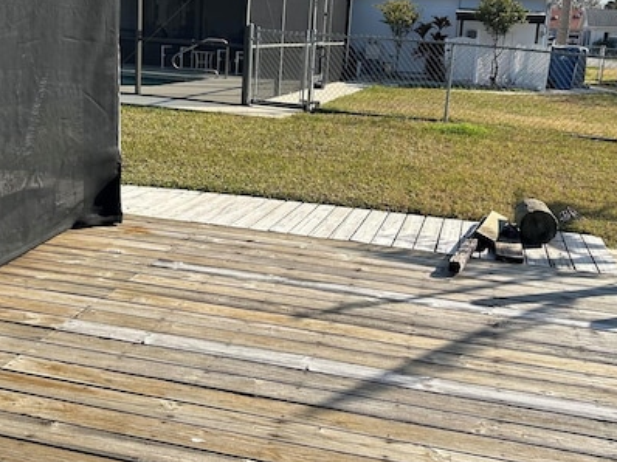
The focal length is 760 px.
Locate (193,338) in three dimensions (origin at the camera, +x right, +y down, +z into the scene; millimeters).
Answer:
(-508, 471, 3348)

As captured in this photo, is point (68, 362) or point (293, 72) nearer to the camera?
point (68, 362)

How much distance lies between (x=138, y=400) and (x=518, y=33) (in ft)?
73.7

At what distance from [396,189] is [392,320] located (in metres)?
3.23

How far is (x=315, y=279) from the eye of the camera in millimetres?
4251

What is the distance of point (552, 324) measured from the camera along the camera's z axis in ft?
12.6

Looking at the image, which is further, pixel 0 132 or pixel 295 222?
pixel 295 222

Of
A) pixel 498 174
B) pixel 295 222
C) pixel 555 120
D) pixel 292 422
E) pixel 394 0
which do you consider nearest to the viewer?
pixel 292 422

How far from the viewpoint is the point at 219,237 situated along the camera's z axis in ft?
16.3

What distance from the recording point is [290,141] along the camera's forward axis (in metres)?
9.45

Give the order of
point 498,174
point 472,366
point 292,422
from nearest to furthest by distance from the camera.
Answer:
point 292,422, point 472,366, point 498,174

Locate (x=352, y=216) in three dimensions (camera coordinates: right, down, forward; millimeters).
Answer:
(339, -116, 5881)

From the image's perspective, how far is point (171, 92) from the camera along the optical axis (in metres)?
15.1

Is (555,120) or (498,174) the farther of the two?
(555,120)

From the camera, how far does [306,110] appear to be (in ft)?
42.2

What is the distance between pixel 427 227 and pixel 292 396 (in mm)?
2993

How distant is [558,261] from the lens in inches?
195

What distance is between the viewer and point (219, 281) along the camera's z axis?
412 cm

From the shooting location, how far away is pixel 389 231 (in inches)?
215

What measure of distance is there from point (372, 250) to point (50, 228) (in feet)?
6.63

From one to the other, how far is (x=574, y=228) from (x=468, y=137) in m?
4.92

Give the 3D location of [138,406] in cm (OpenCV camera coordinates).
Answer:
(-61, 63, 273)

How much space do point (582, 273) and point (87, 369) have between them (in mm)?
3076
